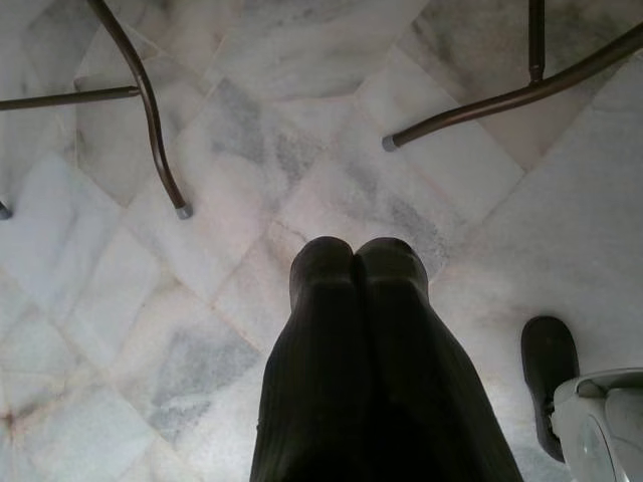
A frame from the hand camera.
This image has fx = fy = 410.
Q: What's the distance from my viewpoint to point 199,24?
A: Depth: 82.8 cm.
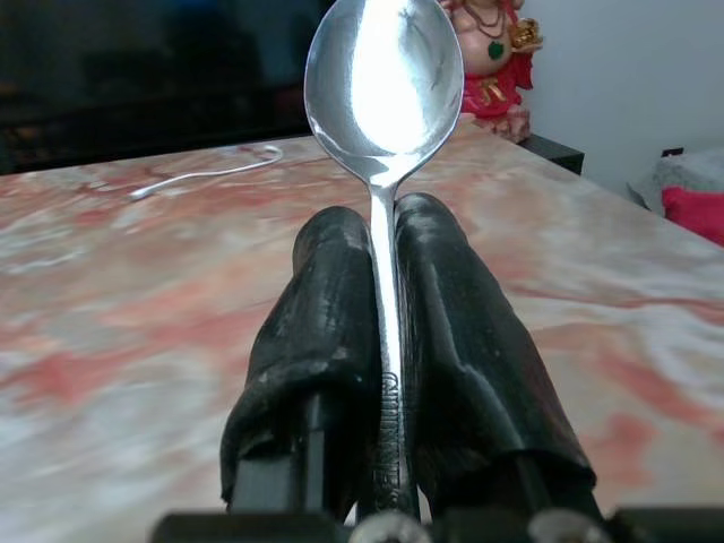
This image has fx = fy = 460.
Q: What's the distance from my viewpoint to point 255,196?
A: Depth: 52.4 cm.
